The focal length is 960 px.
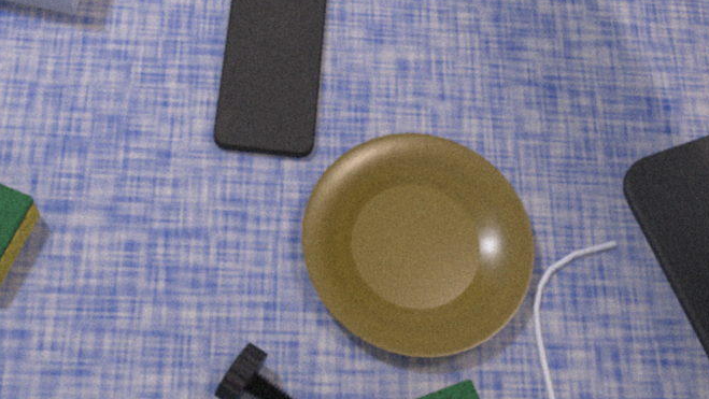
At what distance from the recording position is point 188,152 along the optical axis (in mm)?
654

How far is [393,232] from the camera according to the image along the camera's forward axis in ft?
2.13

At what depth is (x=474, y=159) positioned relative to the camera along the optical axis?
665mm

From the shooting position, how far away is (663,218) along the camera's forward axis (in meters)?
0.67

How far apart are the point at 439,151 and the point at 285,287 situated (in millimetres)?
143

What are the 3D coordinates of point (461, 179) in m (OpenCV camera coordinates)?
(0.074, -0.014, 0.664)

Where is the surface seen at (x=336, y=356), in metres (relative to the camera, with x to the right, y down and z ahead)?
(-0.012, 0.101, 0.617)

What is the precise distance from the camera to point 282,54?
0.68m

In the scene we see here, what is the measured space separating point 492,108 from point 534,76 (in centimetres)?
4.4

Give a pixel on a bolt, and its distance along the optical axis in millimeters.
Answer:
(265, 392), 577 millimeters

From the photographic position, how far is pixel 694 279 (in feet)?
2.17

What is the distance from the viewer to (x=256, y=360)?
1.880ft

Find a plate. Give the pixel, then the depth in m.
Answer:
[417,244], 0.648 m

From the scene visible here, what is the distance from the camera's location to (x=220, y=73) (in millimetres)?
680
